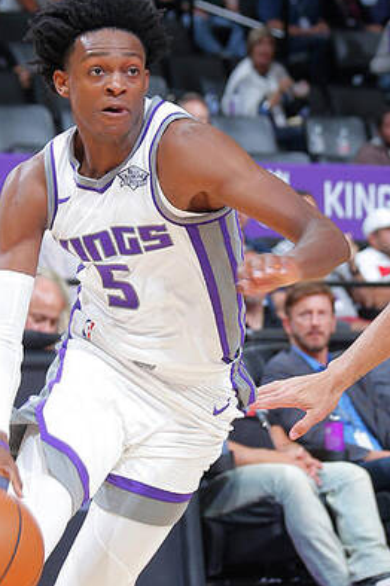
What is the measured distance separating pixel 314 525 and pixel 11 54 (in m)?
5.64

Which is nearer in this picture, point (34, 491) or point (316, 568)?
point (34, 491)

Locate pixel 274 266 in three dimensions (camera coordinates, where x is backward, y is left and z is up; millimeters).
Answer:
(-3509, -165, 54)

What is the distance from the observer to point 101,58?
4.11 meters

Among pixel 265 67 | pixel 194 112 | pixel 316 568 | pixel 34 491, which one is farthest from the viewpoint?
pixel 265 67

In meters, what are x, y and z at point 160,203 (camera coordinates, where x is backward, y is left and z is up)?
(-4.08, 0.08, 0.22)

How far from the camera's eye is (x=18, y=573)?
11.7 feet

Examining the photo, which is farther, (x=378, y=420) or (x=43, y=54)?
(x=378, y=420)

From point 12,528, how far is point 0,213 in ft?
3.02

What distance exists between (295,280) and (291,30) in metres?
10.8

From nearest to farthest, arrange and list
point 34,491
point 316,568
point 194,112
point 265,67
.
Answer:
point 34,491, point 316,568, point 194,112, point 265,67

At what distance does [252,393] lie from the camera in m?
4.33

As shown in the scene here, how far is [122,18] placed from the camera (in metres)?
4.18

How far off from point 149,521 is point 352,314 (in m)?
5.99

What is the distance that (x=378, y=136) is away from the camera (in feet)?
40.9

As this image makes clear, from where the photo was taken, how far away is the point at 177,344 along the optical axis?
4.22 metres

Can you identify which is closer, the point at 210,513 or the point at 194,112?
the point at 210,513

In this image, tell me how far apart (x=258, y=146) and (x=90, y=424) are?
25.5ft

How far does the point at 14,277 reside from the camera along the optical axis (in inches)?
159

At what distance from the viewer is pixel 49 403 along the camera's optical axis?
413cm

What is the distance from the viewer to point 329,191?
10.7m

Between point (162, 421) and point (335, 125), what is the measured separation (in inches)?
331

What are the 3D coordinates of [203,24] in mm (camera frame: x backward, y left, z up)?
(-13833, -67, 2200)
